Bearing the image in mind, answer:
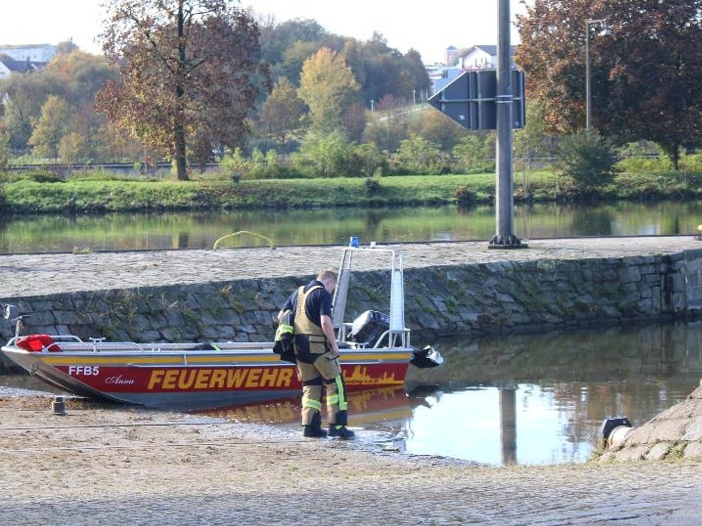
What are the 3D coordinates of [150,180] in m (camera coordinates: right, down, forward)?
(-9.99, -4.12, 67.78)

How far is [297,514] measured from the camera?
28.5 feet

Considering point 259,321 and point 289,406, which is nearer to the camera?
point 289,406

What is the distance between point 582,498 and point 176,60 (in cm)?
5754

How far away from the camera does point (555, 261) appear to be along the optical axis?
26.0 metres

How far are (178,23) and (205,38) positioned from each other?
163 centimetres

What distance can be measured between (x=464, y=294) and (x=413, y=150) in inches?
1967

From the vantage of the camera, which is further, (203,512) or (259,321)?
(259,321)

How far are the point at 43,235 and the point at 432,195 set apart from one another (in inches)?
939

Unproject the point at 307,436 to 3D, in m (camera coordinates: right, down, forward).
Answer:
(-0.46, 1.84, 14.48)

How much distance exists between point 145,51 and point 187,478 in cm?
5532

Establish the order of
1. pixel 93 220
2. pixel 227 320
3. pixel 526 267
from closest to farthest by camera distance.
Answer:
pixel 227 320 → pixel 526 267 → pixel 93 220

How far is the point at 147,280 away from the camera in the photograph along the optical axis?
22.1 meters

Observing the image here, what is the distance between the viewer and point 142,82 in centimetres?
6434

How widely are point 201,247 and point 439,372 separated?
16.9 m

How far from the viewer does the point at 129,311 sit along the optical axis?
2049cm

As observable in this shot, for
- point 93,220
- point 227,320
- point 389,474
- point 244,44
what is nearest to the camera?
point 389,474

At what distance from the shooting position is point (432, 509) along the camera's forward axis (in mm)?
8749

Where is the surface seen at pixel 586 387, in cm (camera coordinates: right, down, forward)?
(332, 176, 1923)

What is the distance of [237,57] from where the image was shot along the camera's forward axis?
65.1 m

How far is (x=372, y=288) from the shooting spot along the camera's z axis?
2350 cm

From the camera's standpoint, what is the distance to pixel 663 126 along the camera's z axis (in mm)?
67524

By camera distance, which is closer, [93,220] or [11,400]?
[11,400]
